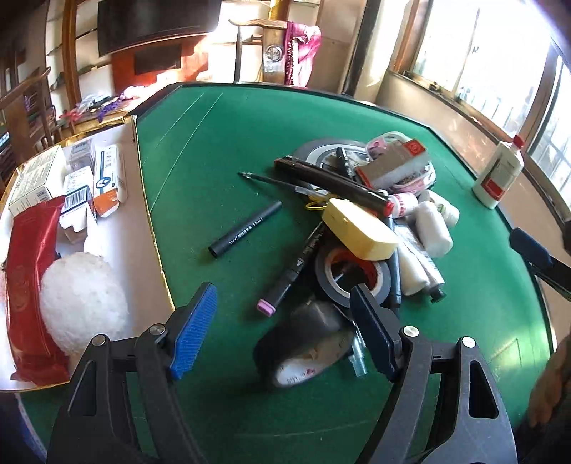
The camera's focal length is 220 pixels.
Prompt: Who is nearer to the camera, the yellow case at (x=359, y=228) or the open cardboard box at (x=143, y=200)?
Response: the yellow case

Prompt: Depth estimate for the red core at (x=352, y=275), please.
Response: ~0.174 metres

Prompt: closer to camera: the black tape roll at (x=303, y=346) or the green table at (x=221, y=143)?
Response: the black tape roll

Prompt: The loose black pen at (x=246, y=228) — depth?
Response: ~0.187 metres

